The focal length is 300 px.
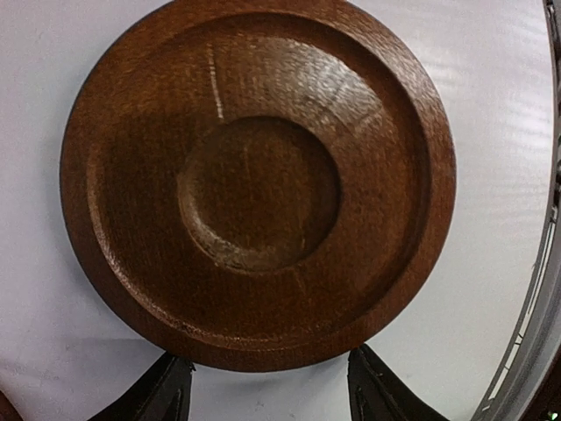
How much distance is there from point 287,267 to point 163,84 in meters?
0.062

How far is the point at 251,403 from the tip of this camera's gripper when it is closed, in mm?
32

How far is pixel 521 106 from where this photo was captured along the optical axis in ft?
0.263

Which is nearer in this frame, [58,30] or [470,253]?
[58,30]

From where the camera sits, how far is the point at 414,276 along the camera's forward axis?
0.087 m

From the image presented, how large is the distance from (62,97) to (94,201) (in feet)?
0.112

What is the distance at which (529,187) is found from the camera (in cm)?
8.8

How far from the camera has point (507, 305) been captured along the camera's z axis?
0.103 metres

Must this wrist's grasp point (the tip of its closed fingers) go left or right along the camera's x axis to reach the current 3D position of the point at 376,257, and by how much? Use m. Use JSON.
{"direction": "right", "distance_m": 0.032}

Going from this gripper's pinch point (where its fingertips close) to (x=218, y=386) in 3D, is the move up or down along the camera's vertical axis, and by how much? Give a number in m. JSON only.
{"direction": "down", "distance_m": 0.017}

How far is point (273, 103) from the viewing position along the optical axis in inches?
2.99

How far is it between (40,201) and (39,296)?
3.9cm

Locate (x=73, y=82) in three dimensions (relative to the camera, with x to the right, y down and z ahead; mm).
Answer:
(-59, -37, 70)

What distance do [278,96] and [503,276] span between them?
0.116 meters

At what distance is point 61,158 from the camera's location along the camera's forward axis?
7.0cm

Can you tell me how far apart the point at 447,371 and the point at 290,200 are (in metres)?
0.115

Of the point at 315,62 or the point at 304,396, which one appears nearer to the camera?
the point at 315,62

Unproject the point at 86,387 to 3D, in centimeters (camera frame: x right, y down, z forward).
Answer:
(-8.4, 8.2, 9.9)

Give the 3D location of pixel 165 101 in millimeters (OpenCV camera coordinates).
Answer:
(-28, -28, 73)

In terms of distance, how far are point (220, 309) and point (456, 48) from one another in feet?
0.362

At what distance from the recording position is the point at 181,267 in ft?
0.266

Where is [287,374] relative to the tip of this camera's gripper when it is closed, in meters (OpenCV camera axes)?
(0.006, 0.011, 0.007)

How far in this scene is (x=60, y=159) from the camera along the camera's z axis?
2.76 inches

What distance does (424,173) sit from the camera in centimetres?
8.3

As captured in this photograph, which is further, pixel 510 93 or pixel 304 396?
pixel 304 396
